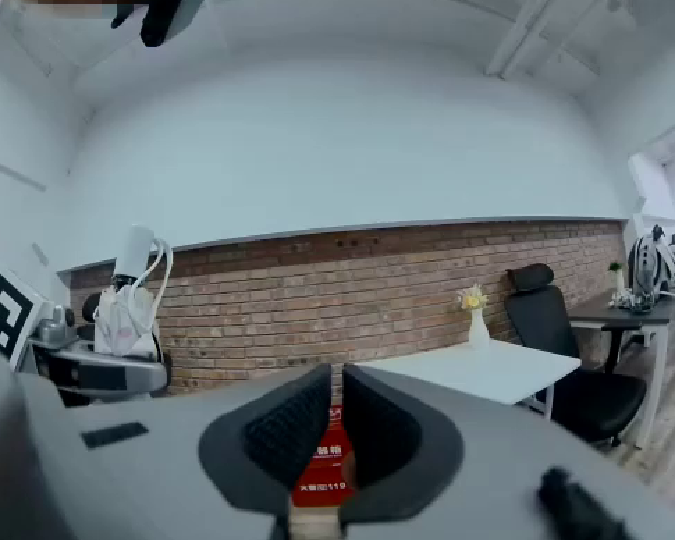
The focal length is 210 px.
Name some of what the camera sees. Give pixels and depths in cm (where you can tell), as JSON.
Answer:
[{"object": "umbrella", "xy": [589, 535]}, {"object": "white table", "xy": [485, 365], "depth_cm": 73.6}, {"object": "small vase", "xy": [476, 315], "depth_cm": 95.3}, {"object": "black office chair", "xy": [557, 323]}]

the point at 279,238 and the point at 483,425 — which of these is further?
the point at 279,238

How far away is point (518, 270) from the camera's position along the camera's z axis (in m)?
1.014

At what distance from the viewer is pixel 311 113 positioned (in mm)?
1019

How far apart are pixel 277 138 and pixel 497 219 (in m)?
1.349

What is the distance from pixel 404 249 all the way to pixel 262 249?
0.783 meters

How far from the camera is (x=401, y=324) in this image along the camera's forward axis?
1.080 meters

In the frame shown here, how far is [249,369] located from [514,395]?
1154 mm

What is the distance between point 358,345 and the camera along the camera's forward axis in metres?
1.061

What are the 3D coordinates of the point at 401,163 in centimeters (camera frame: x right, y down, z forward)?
(34.3, -56.6, 102.1)

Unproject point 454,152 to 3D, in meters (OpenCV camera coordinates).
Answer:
(0.694, -0.691, 1.050)

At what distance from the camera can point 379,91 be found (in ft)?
3.469

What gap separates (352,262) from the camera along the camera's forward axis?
111.4cm

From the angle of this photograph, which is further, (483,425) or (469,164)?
(469,164)

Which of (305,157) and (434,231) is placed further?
(434,231)

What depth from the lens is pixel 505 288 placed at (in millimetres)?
1126

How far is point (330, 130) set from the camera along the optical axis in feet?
3.335

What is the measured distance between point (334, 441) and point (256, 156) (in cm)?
145.6
